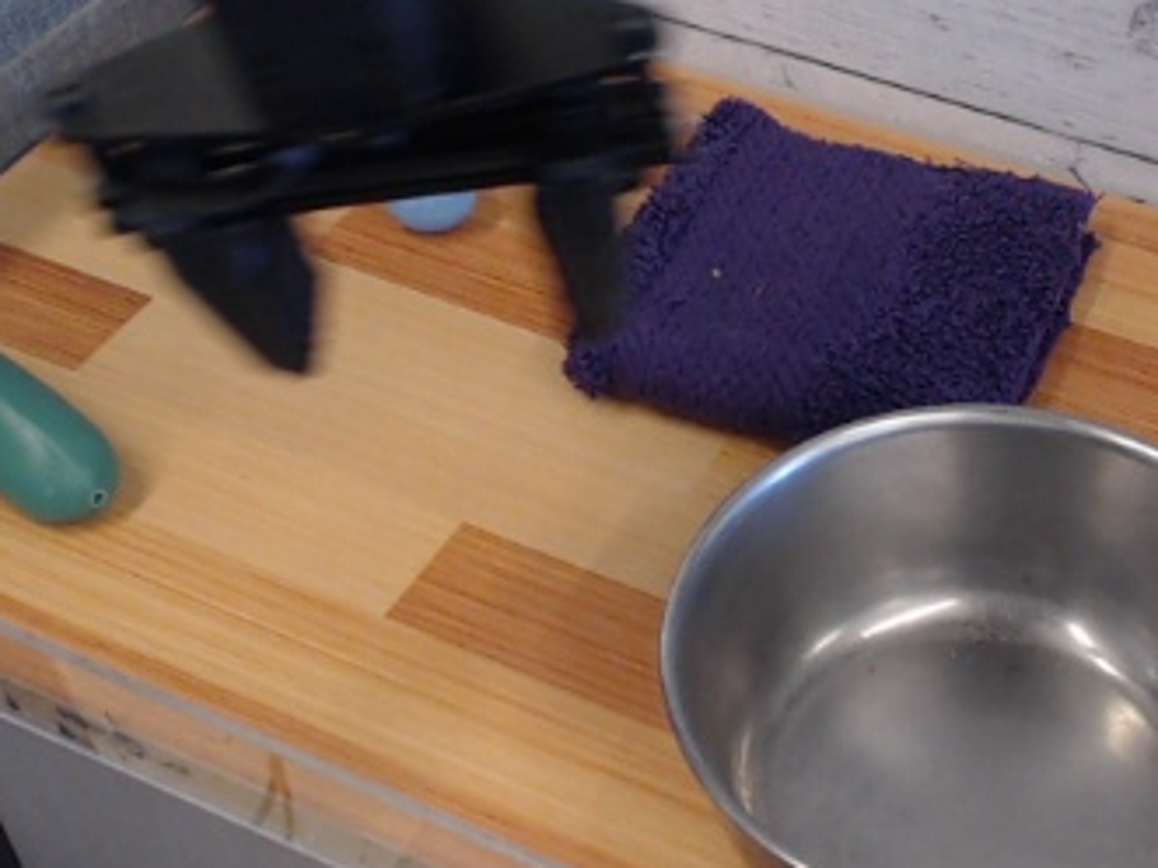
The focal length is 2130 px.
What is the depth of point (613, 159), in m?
0.359
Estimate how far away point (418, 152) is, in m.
0.360
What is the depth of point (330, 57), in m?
0.332
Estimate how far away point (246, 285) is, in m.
0.371
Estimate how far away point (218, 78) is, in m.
0.350
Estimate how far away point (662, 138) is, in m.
0.361
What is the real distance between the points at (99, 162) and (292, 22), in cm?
5.7
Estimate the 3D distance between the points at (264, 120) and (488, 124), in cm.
3.8
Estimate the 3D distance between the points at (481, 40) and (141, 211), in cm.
6.4
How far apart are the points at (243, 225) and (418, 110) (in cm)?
4.2
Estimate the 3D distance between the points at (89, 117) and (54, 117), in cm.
0.6
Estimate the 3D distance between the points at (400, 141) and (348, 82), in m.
0.027
